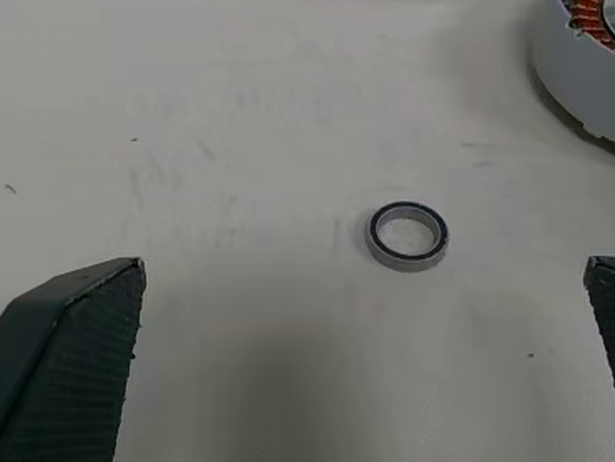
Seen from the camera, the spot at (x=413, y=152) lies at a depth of 19 cm.
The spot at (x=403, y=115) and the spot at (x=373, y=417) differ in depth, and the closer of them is the spot at (x=373, y=417).
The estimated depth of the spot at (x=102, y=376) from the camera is 8 cm.
